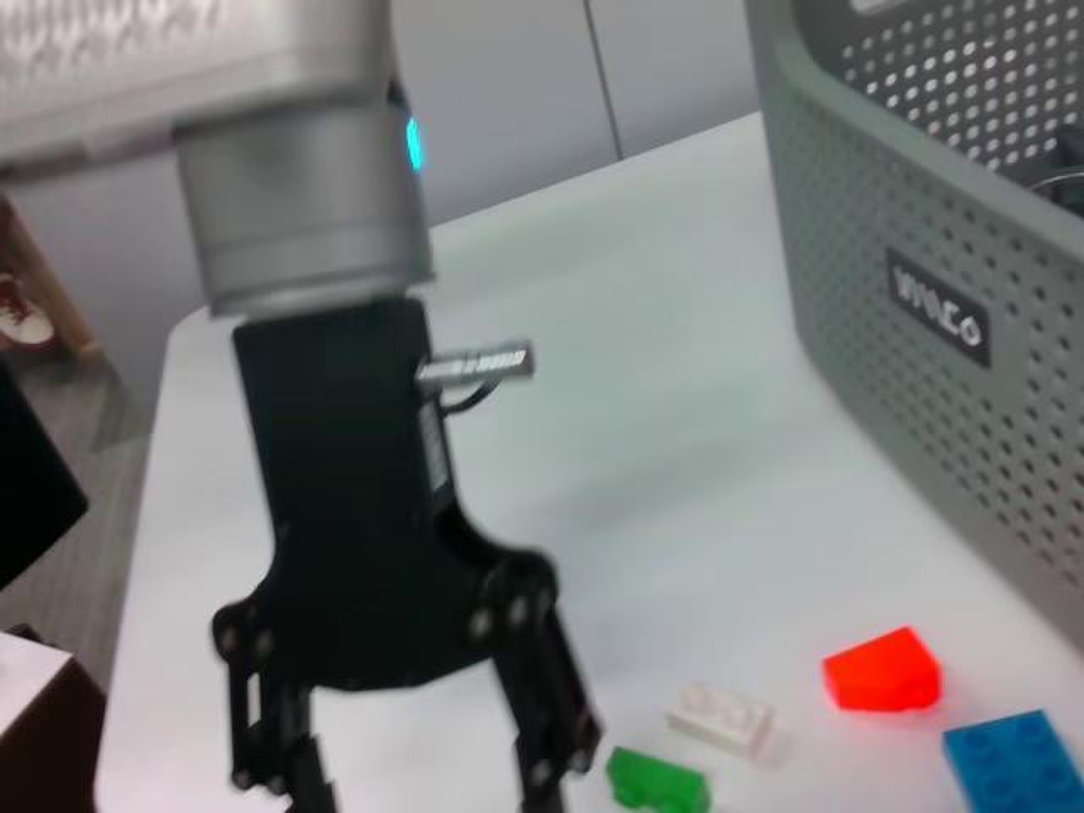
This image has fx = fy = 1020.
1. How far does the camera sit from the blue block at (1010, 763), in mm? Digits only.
298
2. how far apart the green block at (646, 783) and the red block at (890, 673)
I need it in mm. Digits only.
84
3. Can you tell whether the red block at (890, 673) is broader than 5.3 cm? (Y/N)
N
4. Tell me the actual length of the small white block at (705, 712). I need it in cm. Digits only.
3.1
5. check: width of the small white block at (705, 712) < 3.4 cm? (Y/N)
Y
